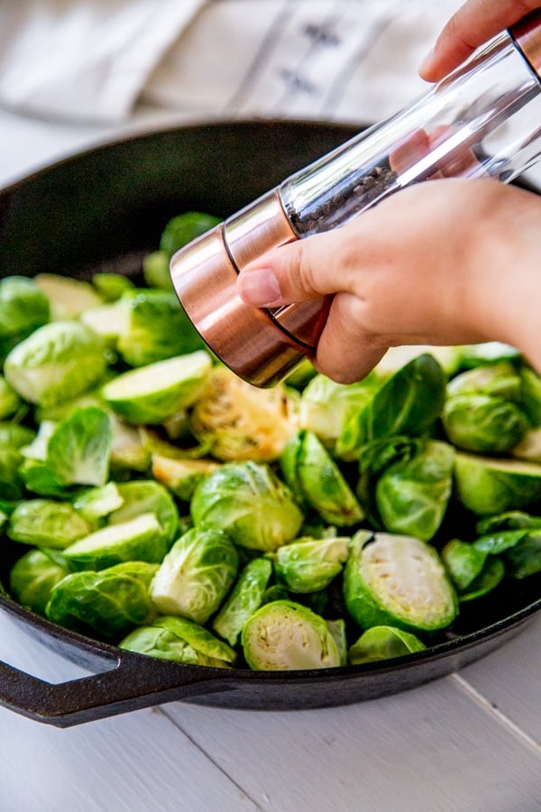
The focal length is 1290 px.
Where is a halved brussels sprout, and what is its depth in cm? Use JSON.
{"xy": [397, 584], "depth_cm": 43.1}
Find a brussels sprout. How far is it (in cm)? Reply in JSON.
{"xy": [179, 643], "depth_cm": 40.9}
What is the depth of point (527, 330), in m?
0.318
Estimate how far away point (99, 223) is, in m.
0.564
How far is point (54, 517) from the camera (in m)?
0.444
